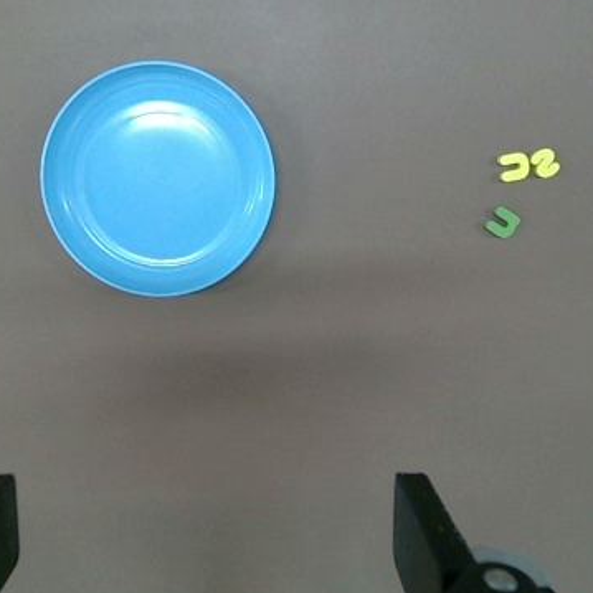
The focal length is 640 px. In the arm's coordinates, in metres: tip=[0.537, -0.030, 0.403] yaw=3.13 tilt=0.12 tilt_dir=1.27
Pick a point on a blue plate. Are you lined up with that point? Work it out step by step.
Blue plate: pixel (156, 159)
Going straight down, the gripper lands at: (251, 226)
Offset right in the picture ≈ -0.081 m
Offset up in the picture ≈ 0.058 m
Picture right, in the arm's axes = (cos(yaw), sin(yaw)) = (cos(3.13), sin(3.13)) = (-1.000, 0.012)
Picture up, in the arm's axes = (-sin(yaw), cos(yaw)) = (-0.012, -1.000)
Move = offset right · picture right + offset up · picture up = -0.081 · (-1.000, 0.012) + 0.058 · (-0.012, -1.000) = (0.080, -0.059) m
Target = tip + move = (0.537, -0.030) + (0.080, -0.059) = (0.617, -0.089) m
Distance to move = √(0.080² + (-0.059)²) = 0.099 m
Lined up (within 0.02 m)? 0.099 ≥ 0.02, so no
